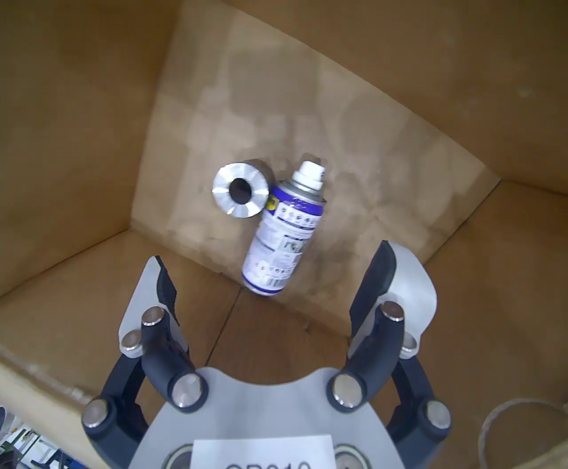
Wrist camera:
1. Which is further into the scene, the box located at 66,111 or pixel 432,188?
Pixel 432,188
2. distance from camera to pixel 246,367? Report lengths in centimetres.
18.4 centimetres
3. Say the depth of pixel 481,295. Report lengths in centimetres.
14.3 centimetres
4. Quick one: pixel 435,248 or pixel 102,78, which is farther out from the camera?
Pixel 435,248
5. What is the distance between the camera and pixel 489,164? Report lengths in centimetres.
16.7 centimetres
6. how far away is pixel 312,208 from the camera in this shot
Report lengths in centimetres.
16.8 centimetres
